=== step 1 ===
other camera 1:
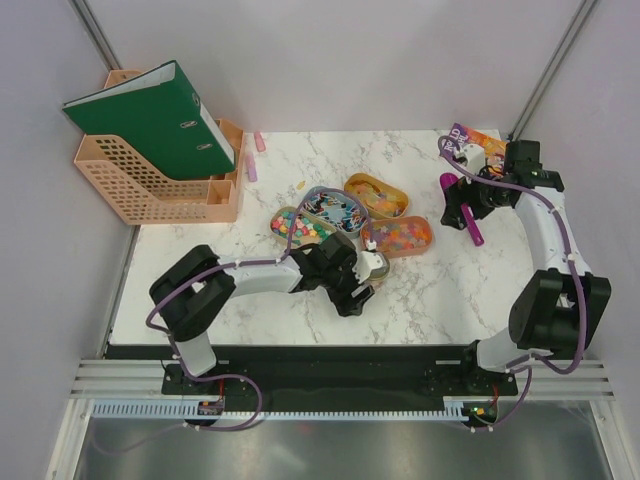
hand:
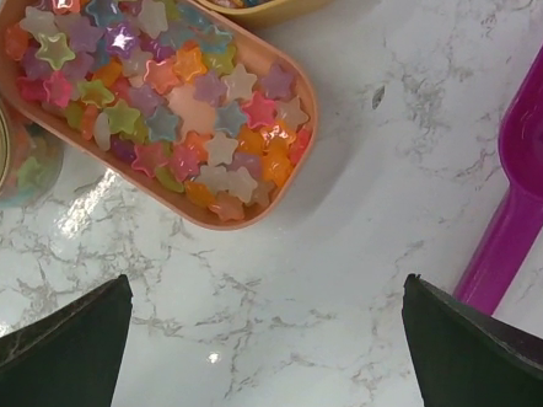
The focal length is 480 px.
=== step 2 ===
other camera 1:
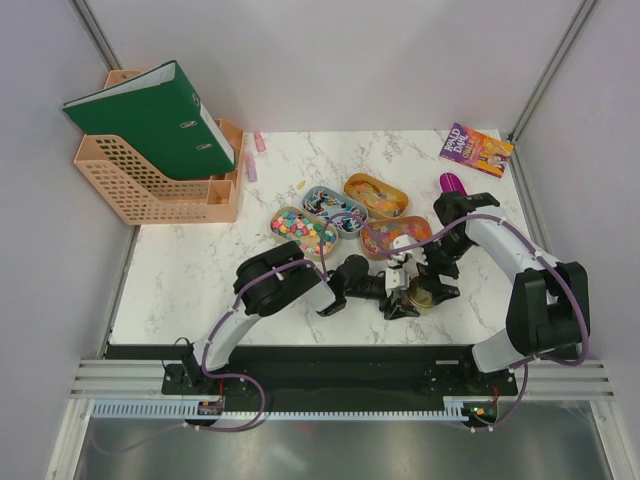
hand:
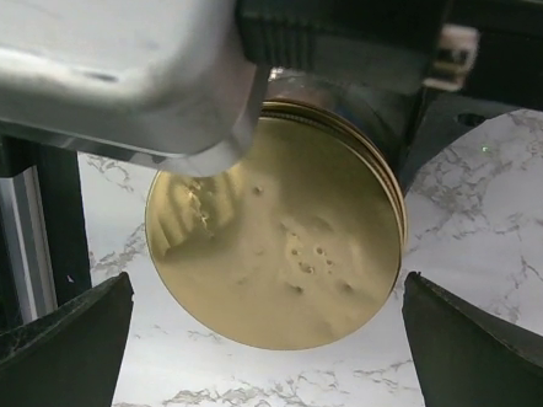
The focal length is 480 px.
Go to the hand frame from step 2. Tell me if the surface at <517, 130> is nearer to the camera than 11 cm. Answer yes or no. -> no
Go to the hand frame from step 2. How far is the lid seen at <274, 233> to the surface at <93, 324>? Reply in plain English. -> As the crow flies, the lid seen at <274, 233> to the surface at <93, 324> is 5.8 cm.
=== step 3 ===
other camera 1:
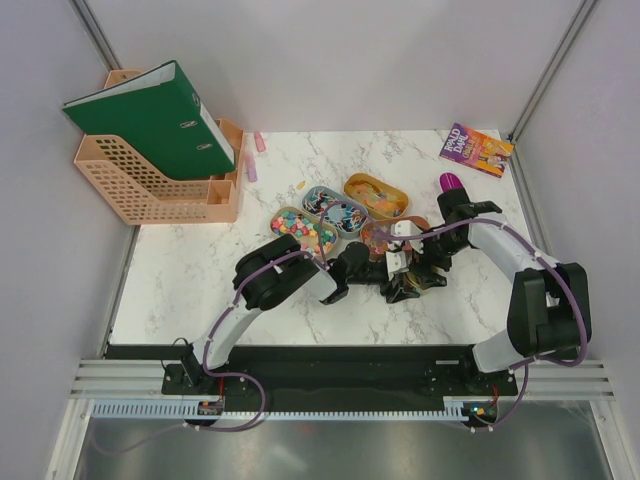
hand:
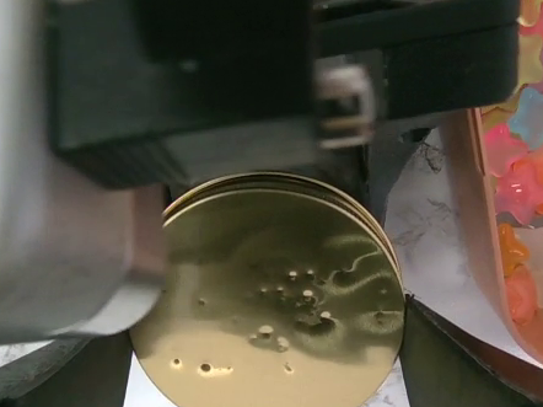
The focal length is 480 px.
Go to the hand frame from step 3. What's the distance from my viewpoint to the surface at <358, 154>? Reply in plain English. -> The surface at <358, 154> is at a depth of 13.3 cm.
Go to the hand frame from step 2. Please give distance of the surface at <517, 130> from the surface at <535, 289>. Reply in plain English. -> The surface at <535, 289> lies at a distance from the surface at <517, 130> of about 7.2 cm.
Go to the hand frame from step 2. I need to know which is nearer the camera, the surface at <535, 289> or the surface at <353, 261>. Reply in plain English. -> Of the surface at <535, 289> and the surface at <353, 261>, the shallower in depth is the surface at <353, 261>.
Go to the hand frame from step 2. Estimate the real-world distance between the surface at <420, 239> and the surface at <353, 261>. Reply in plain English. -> Going straight from the surface at <420, 239> to the surface at <353, 261> covers 7.8 cm.
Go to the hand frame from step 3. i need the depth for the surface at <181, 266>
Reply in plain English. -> Looking through the camera, the surface at <181, 266> is about 13.4 cm away.
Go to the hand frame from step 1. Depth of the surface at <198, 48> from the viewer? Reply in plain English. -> Looking through the camera, the surface at <198, 48> is about 28.5 cm away.
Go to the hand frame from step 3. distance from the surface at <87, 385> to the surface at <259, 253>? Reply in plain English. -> From the surface at <87, 385> to the surface at <259, 253> it is 5.4 cm.
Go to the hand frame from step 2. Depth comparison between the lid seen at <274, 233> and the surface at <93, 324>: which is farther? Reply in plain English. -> Comparing the lid seen at <274, 233> with the surface at <93, 324>, the object at greater depth is the lid seen at <274, 233>.
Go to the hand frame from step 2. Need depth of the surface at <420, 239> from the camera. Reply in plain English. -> Seen from the camera, the surface at <420, 239> lies at a depth of 21.3 cm.
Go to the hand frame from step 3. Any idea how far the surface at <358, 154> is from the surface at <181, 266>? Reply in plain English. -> The segment joining the surface at <358, 154> and the surface at <181, 266> has a length of 5.8 cm.
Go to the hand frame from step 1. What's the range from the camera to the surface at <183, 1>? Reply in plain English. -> From the look of it, the surface at <183, 1> is 27.0 cm from the camera.
